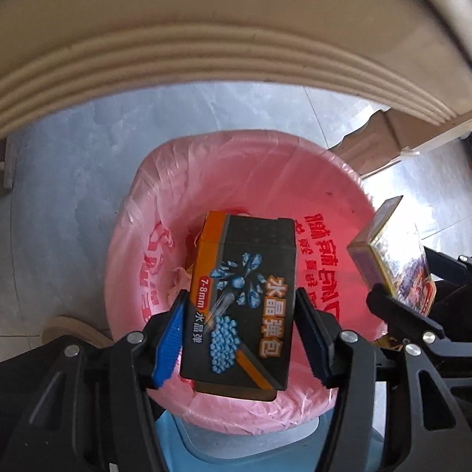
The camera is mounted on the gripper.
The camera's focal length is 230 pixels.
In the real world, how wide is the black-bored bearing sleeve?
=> I don't see a black-bored bearing sleeve.
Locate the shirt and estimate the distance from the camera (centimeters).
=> I don't see the shirt anywhere in the frame.
